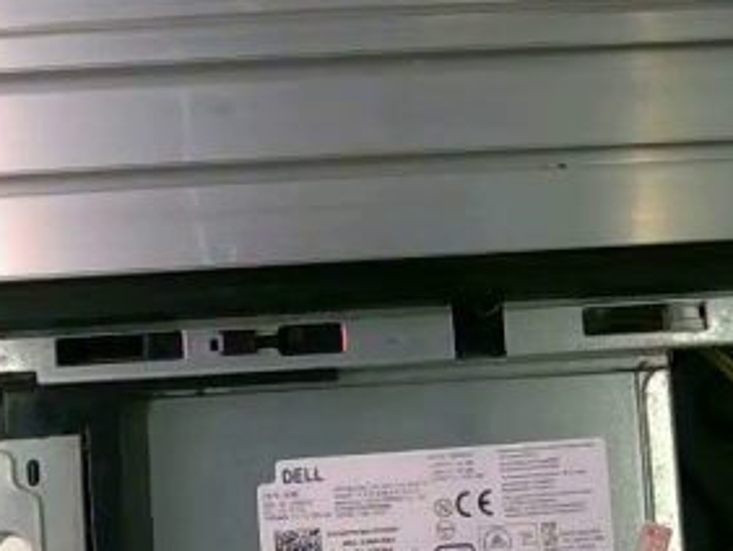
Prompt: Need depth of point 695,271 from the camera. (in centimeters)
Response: Looks like 23 centimeters.

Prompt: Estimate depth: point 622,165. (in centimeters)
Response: That's 41 centimeters.

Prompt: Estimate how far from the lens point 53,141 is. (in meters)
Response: It's roughly 0.39 meters from the lens.

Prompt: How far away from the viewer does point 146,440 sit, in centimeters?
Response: The depth is 22 centimeters.

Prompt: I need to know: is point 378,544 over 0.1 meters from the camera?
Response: yep

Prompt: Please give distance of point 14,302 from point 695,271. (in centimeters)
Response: About 14 centimeters apart.

